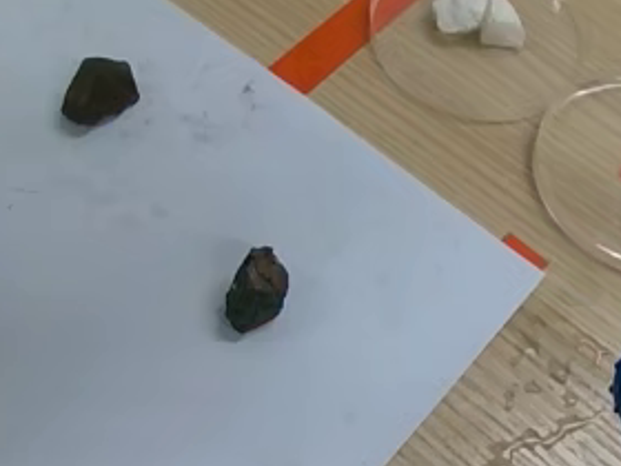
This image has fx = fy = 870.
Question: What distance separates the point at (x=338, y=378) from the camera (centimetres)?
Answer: about 29.6 centimeters

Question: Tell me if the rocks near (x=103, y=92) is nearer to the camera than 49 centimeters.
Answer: yep

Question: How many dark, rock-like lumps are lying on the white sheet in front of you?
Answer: Two dark lumps.

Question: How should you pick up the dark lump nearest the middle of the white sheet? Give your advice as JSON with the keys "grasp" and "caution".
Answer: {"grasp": "Come down from above and close your gripper across its narrower sides", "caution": "Its surface is uneven, so close slowly and check that it doesn't slip or crumble before lifting"}

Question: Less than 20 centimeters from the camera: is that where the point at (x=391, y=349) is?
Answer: nope

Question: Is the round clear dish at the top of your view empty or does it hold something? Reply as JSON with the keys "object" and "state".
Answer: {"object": "round clear dish at the top", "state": "holding something"}

